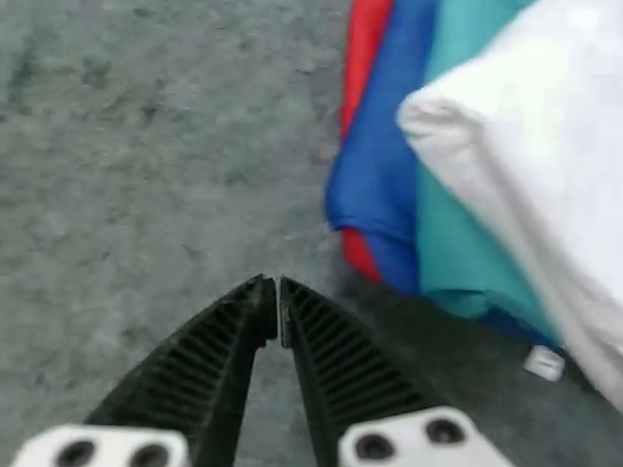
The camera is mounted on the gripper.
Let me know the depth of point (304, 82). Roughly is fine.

22 cm

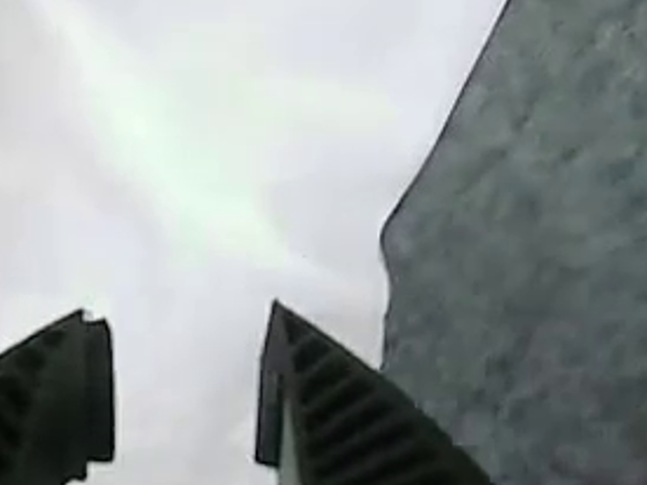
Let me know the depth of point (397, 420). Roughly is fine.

11 cm

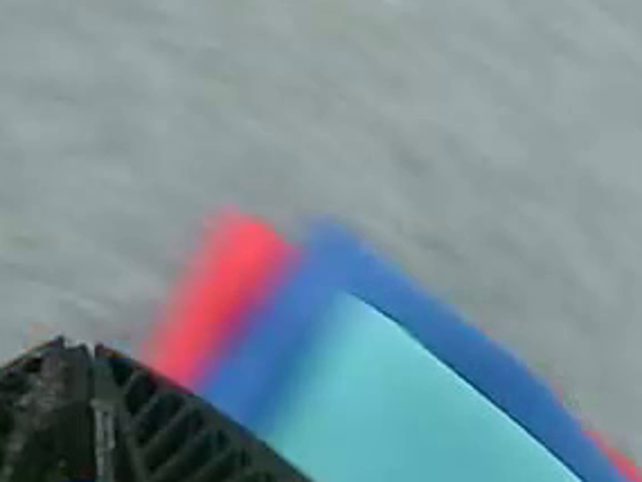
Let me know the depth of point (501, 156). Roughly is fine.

37 cm

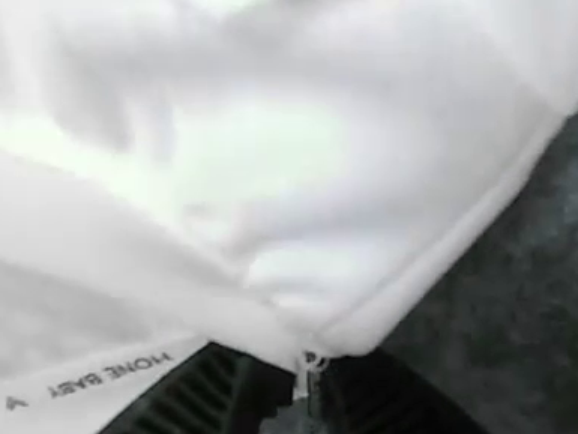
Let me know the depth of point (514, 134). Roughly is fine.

9 cm

